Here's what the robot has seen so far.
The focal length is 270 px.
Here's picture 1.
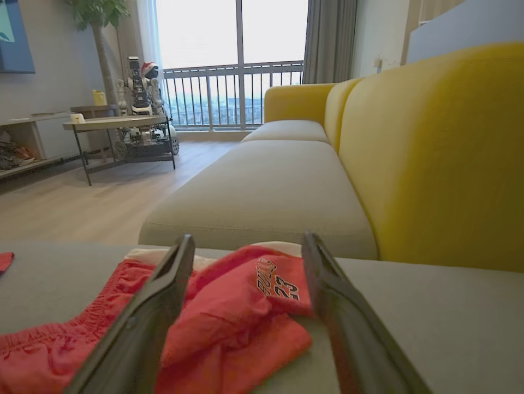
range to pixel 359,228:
0.60m
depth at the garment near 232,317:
0.22m
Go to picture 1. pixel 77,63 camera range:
2.93m
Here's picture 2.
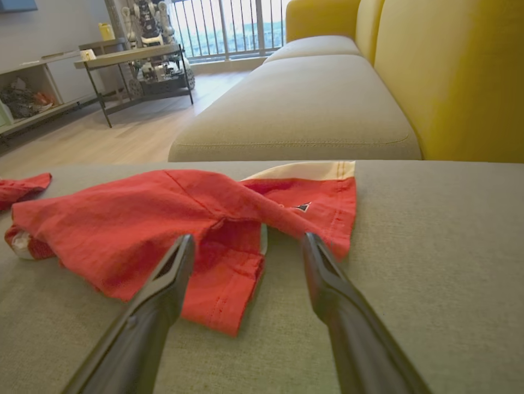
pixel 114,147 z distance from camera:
1.65m
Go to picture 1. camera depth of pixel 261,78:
3.74m
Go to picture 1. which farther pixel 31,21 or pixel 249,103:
Pixel 249,103
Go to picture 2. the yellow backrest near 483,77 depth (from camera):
0.42m
